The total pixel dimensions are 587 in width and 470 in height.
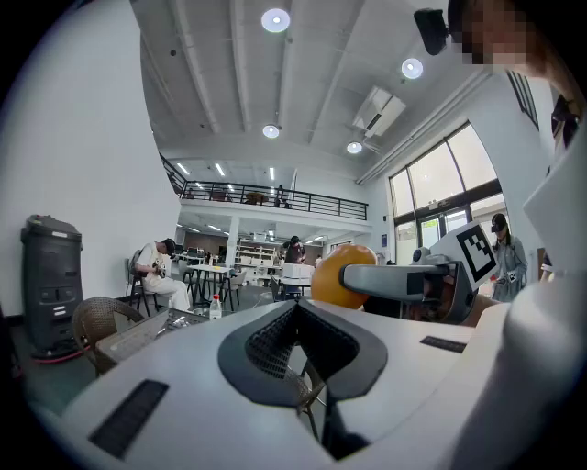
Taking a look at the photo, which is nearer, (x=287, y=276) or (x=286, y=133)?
(x=287, y=276)

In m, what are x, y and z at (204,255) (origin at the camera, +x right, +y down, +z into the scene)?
(-4.835, 1.155, 6.703)

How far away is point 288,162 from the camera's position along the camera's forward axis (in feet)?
16.587

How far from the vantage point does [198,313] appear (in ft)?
5.896

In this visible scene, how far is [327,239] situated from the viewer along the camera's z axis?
7.354 meters

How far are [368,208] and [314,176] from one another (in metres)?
2.597

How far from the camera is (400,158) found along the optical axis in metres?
3.482

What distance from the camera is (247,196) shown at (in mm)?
4967

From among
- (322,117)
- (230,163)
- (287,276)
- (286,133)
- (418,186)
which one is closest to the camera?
(287,276)

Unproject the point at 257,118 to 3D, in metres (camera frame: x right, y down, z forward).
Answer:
(-1.384, -4.413, 4.304)

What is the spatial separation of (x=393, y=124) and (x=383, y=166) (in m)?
1.471

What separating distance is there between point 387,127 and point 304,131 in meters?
2.909

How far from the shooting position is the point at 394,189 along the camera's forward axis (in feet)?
13.820

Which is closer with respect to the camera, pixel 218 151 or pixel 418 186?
pixel 418 186

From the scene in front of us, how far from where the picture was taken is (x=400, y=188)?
3966 millimetres

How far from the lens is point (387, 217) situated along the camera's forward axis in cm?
417.7

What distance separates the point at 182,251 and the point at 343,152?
9167mm
